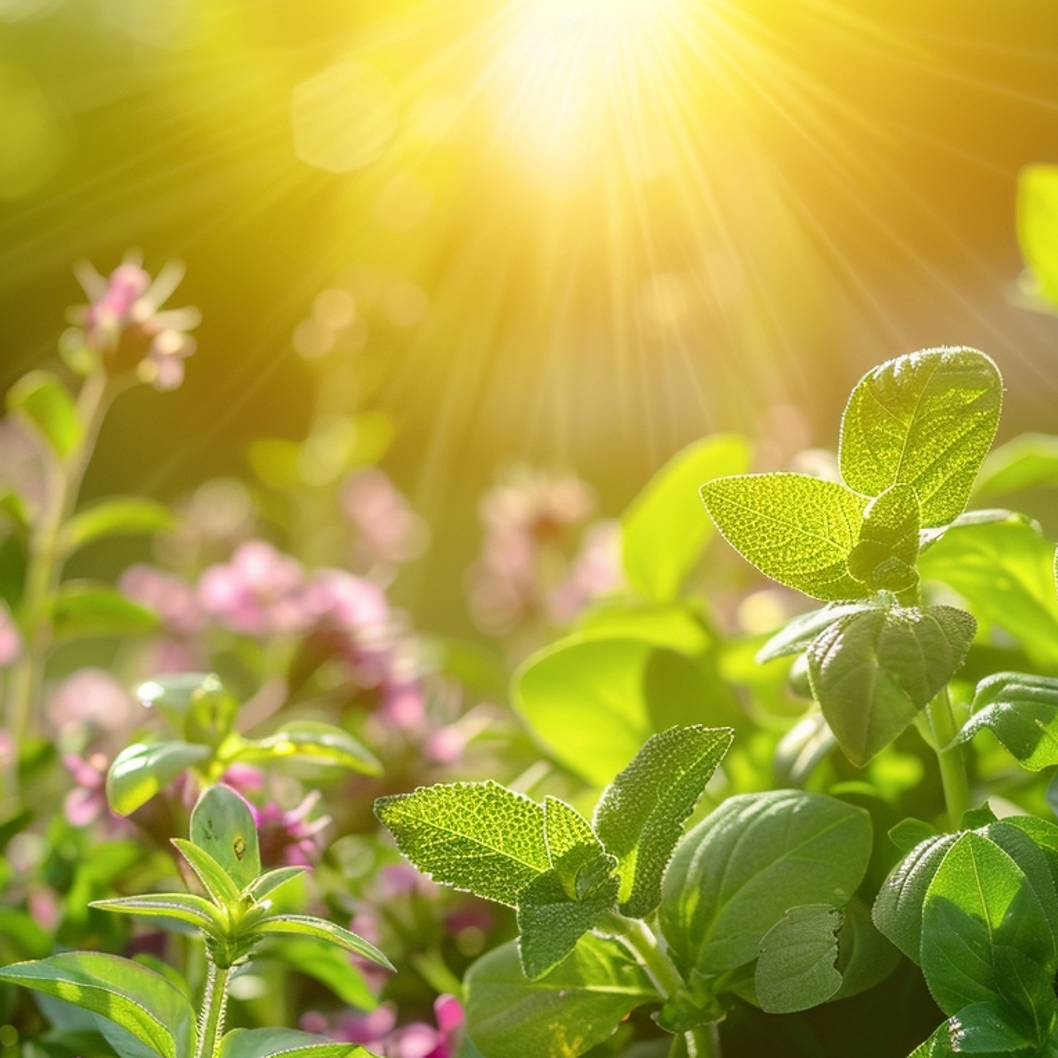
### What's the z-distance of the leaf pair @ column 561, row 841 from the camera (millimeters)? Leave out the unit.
266

